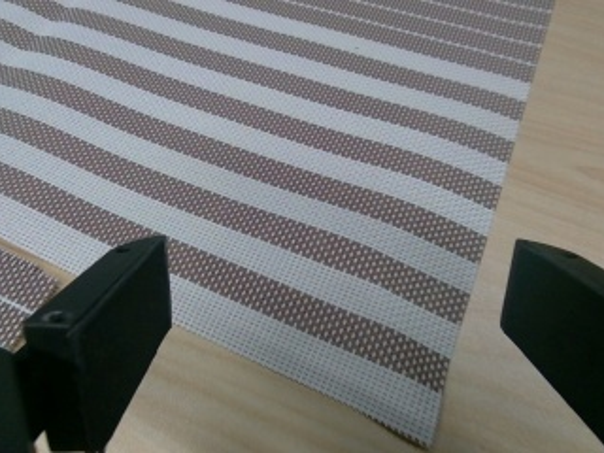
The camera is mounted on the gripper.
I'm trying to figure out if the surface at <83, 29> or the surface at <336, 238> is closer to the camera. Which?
The surface at <336, 238>.
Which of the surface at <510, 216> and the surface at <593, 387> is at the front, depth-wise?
The surface at <593, 387>.
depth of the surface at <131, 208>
15.6 cm.
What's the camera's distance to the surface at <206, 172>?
16.2 cm.
